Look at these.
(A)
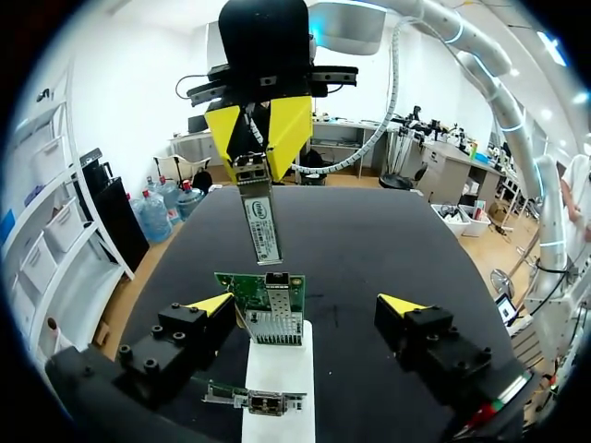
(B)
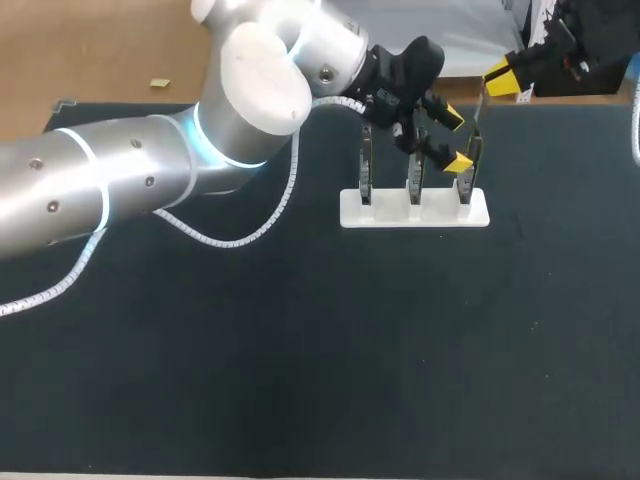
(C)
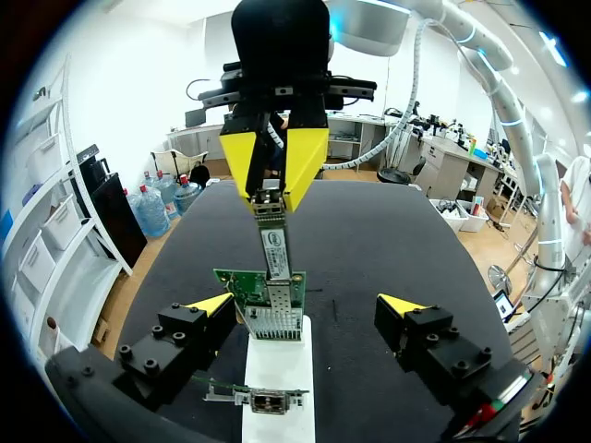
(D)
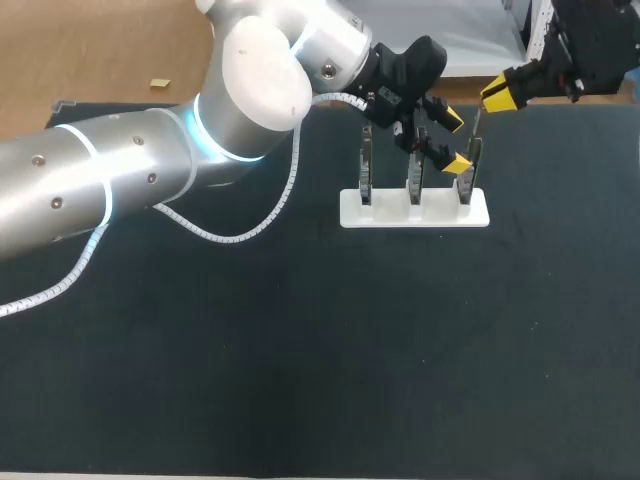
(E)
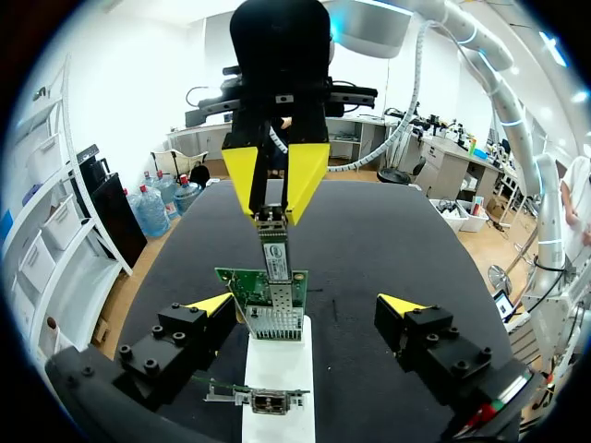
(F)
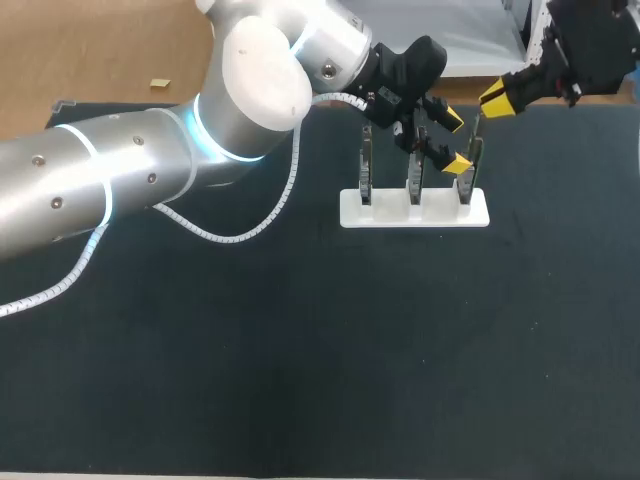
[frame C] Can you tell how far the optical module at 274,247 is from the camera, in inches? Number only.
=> 4.3
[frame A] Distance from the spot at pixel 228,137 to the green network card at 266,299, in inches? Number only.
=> 4.8
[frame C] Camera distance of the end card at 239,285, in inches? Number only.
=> 5.3
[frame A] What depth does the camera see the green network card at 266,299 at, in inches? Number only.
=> 5.6
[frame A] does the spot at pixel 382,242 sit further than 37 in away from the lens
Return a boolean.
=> False
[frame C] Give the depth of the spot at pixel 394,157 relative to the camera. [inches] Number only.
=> 86.2
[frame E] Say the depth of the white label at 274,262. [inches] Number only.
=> 4.5
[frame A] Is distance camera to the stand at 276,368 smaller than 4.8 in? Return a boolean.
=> False
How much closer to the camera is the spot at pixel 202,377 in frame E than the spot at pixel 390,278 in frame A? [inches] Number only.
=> 5.7
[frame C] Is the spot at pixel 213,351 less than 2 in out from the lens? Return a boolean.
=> False
